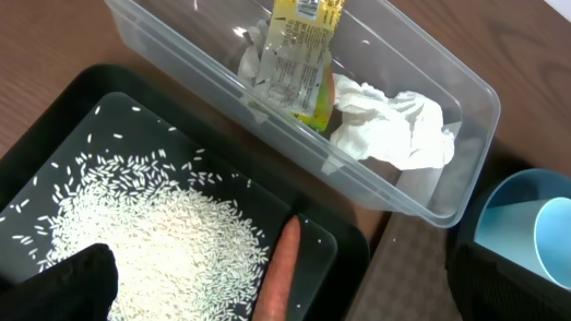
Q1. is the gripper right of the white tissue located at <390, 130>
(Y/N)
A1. N

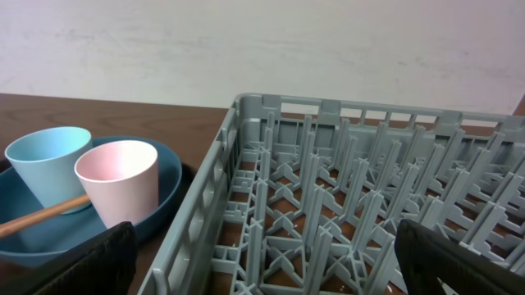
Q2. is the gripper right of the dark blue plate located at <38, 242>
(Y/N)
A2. Y

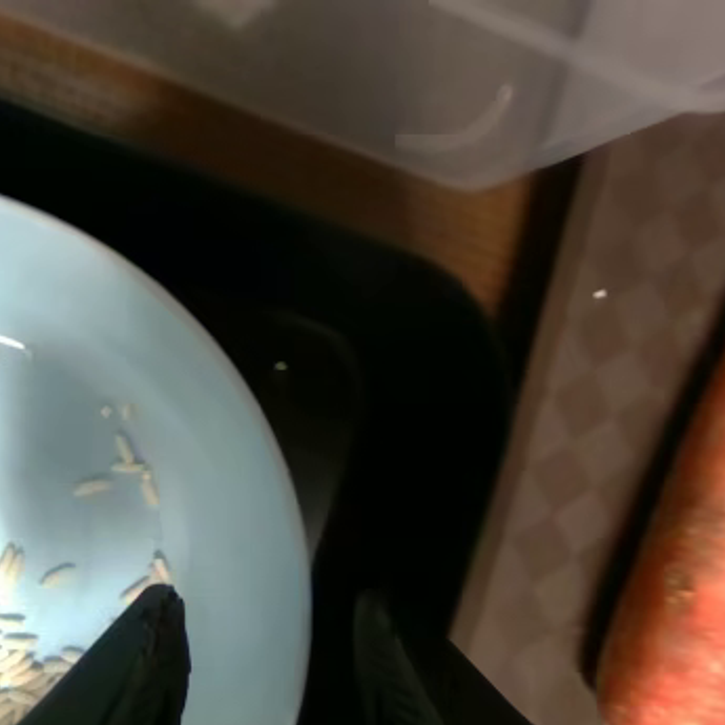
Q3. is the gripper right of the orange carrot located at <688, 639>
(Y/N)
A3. N

